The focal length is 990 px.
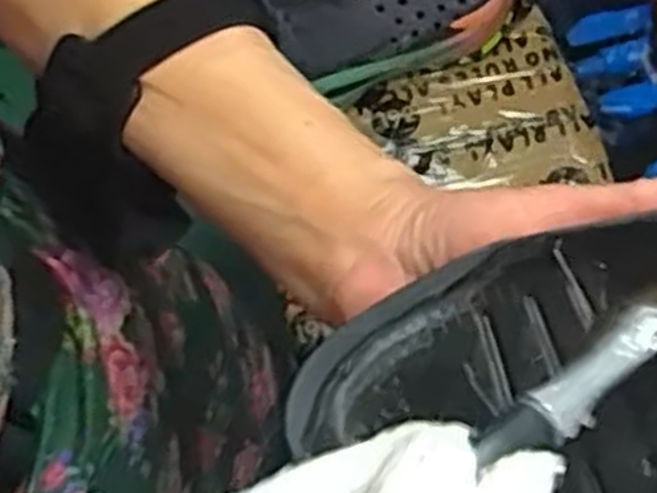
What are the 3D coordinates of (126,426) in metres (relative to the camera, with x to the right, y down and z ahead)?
(-0.078, 0.073, 0.431)

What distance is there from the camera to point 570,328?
0.276 metres

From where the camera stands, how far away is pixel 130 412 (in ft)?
1.434

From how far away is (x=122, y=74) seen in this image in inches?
14.38

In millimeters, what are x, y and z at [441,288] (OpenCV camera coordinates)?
(33, 12, 286)

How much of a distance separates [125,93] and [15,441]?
0.132m

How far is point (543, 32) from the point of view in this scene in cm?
72.4

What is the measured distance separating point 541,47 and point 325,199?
443 millimetres

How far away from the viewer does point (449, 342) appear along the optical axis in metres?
0.289

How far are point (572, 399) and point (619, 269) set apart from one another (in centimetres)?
4.7

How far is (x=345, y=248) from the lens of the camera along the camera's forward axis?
320 millimetres

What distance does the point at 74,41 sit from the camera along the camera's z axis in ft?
1.220

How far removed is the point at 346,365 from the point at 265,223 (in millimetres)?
68

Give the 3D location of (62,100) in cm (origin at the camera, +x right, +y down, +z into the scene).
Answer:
(-8.8, -5.1, 37.5)

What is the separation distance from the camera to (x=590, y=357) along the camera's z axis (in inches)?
9.21

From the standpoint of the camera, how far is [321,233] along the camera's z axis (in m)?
0.326
